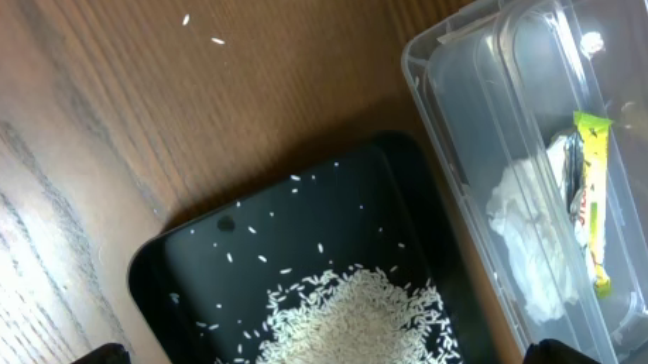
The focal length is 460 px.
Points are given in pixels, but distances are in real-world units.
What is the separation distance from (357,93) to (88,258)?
201mm

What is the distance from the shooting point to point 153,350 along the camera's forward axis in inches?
11.54

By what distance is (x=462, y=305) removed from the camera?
13.70 inches

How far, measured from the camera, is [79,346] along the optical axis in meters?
0.280

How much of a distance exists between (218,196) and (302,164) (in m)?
0.059

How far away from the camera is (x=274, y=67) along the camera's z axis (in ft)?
0.975

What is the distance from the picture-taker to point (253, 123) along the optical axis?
29.7cm

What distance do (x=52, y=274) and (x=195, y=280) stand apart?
3.28 inches

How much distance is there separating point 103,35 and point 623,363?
47.9cm

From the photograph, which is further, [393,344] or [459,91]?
[393,344]

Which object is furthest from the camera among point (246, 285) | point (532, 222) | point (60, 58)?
point (532, 222)

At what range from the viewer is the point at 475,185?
1.095 feet

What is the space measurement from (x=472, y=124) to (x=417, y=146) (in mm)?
40

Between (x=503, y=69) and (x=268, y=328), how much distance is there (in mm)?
216

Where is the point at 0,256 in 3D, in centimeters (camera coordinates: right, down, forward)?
(-18.9, 4.3, 26.4)

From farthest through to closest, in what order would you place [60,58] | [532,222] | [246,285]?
[532,222]
[246,285]
[60,58]

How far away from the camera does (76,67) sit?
26.5 cm

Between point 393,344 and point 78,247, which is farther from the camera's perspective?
point 393,344

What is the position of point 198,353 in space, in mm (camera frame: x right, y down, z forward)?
(-83, 114, 299)

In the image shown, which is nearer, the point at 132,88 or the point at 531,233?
the point at 132,88

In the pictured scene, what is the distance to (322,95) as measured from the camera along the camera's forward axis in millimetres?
307

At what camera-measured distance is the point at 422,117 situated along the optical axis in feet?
1.075

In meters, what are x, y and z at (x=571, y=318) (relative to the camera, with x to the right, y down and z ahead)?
(0.190, 0.105, 0.345)
